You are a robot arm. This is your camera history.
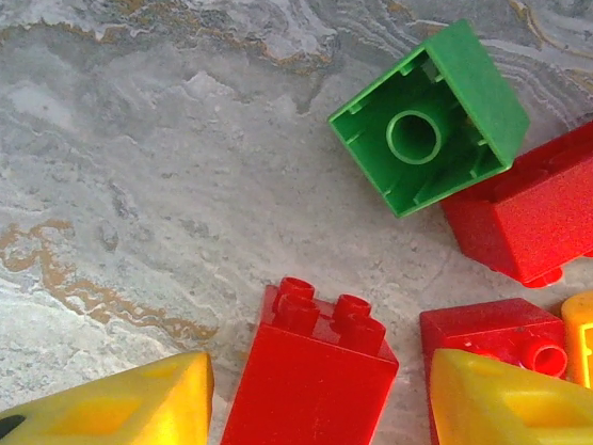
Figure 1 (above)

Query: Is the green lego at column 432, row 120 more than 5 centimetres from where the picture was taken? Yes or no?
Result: yes
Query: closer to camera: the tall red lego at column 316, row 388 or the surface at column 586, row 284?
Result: the tall red lego at column 316, row 388
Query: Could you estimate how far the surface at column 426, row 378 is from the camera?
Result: around 12.3 centimetres
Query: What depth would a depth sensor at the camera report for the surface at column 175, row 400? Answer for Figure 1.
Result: around 7.4 centimetres
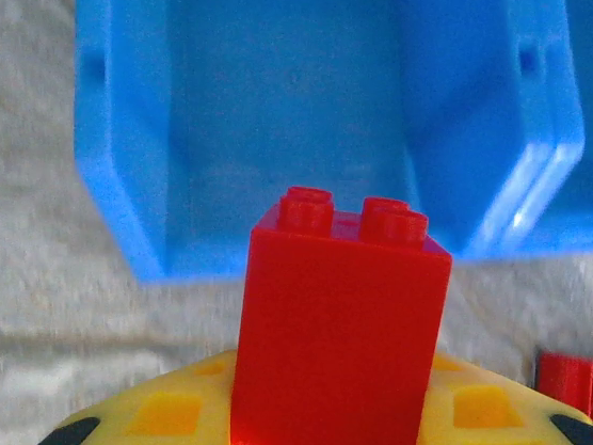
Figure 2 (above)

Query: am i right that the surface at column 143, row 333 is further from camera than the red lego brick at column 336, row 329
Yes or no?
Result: yes
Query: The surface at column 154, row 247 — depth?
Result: around 16.3 centimetres
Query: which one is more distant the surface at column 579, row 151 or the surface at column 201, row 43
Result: the surface at column 201, row 43
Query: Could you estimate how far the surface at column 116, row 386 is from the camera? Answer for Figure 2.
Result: around 22.4 centimetres
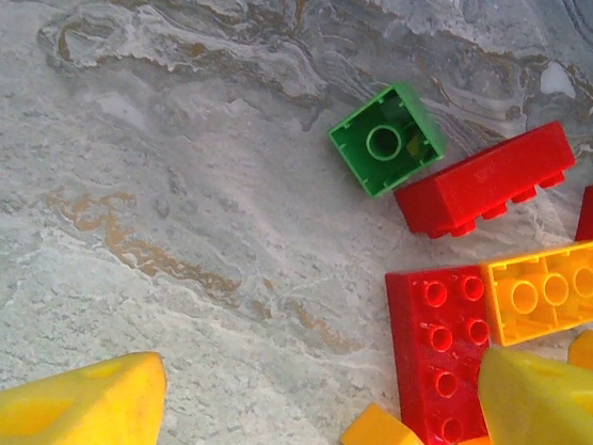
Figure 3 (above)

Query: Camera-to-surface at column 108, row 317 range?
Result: around 14.5 centimetres
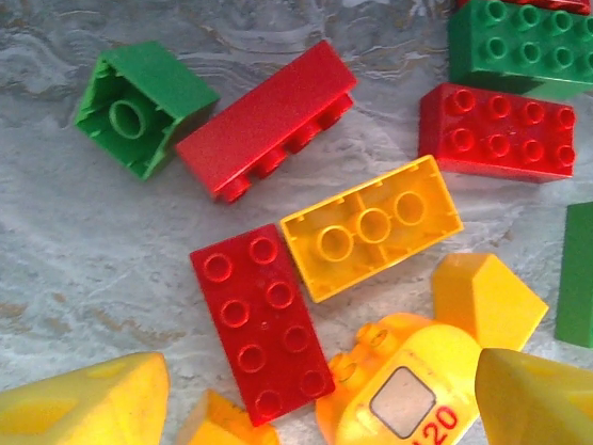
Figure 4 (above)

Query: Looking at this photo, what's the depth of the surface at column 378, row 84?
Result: around 17.9 centimetres
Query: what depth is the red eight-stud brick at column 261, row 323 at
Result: around 14.4 centimetres
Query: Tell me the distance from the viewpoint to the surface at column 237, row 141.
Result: around 13.5 centimetres
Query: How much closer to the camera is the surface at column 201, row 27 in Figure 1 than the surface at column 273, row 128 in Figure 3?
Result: 5.5 centimetres
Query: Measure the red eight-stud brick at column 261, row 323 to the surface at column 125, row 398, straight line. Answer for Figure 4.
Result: around 7.0 centimetres
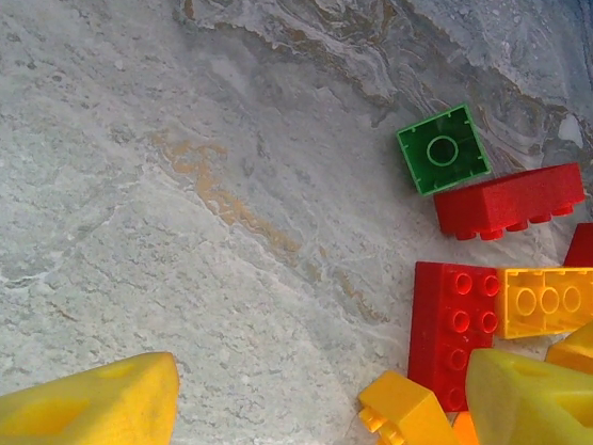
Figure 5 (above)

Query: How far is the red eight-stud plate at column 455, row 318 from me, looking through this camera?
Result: around 17.8 centimetres
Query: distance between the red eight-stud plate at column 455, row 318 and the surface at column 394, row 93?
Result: around 10.6 centimetres
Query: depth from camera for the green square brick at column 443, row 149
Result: around 18.4 centimetres
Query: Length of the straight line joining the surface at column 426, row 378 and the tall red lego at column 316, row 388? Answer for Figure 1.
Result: around 4.7 centimetres
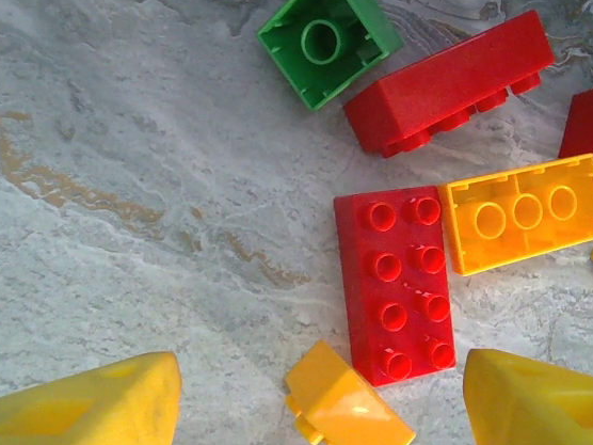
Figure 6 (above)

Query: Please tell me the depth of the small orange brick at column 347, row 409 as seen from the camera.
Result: around 12.1 centimetres
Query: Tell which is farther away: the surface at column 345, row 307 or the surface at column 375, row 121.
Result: the surface at column 345, row 307
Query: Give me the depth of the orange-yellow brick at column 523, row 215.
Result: around 14.8 centimetres
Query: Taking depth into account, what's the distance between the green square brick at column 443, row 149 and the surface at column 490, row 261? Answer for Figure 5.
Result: around 6.9 centimetres
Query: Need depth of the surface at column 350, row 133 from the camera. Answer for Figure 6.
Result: around 15.3 centimetres
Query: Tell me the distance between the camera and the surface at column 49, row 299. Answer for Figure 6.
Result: around 13.3 centimetres
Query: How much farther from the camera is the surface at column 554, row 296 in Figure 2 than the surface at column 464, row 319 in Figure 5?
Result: 6.7 centimetres
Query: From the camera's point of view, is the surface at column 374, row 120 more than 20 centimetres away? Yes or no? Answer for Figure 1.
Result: no
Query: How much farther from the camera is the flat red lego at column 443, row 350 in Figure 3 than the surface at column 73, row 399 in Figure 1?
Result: 7.5 centimetres
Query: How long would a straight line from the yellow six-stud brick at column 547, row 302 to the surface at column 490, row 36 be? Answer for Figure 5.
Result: around 14.2 centimetres
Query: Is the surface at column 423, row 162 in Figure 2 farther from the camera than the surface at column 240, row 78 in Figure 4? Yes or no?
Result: yes
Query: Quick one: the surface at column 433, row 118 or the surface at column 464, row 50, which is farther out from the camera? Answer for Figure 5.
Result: the surface at column 464, row 50
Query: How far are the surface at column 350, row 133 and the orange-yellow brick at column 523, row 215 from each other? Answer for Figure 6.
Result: around 6.9 centimetres
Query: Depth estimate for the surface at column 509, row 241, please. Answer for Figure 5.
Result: around 21.7 centimetres
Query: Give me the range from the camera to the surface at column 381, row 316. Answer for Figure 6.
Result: around 13.1 centimetres
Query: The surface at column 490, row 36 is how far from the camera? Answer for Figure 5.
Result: around 21.8 centimetres
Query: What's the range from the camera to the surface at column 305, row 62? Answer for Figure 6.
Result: around 13.8 centimetres
